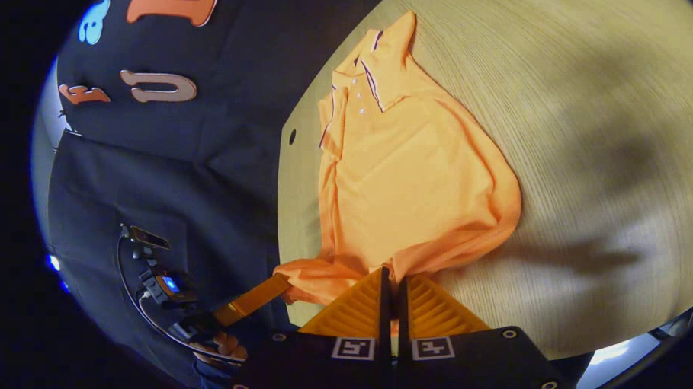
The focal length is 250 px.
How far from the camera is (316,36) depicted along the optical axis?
506mm

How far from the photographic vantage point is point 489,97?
0.176 metres

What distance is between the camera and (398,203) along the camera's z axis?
0.260 m

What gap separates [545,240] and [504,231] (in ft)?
0.109

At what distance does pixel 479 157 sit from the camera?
0.584 ft

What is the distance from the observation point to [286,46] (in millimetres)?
521

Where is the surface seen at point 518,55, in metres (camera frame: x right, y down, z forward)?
(0.150, -0.141, 0.145)

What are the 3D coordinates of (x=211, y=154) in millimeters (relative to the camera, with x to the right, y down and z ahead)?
(-562, -164, 890)

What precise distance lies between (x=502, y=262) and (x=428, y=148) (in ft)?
0.471

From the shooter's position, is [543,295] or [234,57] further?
[234,57]

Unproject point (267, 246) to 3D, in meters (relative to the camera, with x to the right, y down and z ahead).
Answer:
(-0.358, 0.265, 1.040)

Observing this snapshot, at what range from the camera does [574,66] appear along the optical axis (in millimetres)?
101

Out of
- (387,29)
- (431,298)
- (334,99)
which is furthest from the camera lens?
(334,99)

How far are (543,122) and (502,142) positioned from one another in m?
0.042

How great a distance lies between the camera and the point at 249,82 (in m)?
0.640

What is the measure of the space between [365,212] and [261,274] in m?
1.024

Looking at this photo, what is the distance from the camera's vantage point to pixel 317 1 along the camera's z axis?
390mm

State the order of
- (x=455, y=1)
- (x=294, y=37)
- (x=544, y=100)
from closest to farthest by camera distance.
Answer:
(x=544, y=100), (x=455, y=1), (x=294, y=37)

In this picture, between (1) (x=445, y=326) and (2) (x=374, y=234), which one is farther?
(2) (x=374, y=234)

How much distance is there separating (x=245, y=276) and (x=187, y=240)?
35.5cm

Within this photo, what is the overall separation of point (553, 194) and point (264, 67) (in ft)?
2.392

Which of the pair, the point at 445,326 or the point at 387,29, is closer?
the point at 445,326

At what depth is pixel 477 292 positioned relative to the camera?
0.167 m
